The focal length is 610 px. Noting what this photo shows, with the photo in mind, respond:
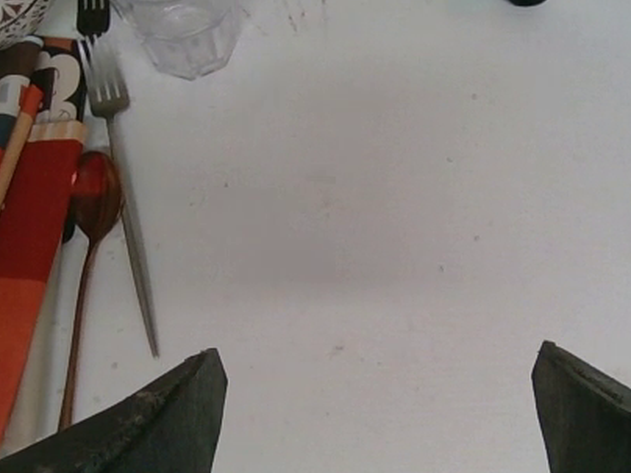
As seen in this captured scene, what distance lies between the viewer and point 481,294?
383mm

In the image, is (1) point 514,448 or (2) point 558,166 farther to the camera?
(2) point 558,166

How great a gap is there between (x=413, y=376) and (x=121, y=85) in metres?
0.28

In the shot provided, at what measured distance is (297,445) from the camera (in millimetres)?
357

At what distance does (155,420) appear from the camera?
0.320ft

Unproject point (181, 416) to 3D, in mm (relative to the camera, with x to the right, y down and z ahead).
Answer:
(-24, 33, 110)

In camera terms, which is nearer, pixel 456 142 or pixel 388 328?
pixel 388 328

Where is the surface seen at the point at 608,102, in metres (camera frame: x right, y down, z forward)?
(0.206, -0.094, 0.424)

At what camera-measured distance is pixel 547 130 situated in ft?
1.37

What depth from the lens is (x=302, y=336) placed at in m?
0.38

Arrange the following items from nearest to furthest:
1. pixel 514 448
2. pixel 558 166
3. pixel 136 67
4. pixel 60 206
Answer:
pixel 514 448, pixel 60 206, pixel 558 166, pixel 136 67

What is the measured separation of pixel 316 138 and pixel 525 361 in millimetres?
199

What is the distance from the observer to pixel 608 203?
15.77 inches

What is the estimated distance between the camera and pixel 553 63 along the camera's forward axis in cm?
43.4

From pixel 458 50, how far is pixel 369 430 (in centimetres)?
26.9

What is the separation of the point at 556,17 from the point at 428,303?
0.776 feet

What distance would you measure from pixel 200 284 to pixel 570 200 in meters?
0.25

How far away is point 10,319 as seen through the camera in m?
0.36

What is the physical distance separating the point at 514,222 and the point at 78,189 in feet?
0.92

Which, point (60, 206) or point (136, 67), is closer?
point (60, 206)

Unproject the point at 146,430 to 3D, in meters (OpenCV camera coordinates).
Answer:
(-0.026, 0.030, 0.094)

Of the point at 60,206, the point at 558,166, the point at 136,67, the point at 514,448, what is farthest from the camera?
the point at 136,67

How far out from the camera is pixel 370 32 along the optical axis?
0.44m
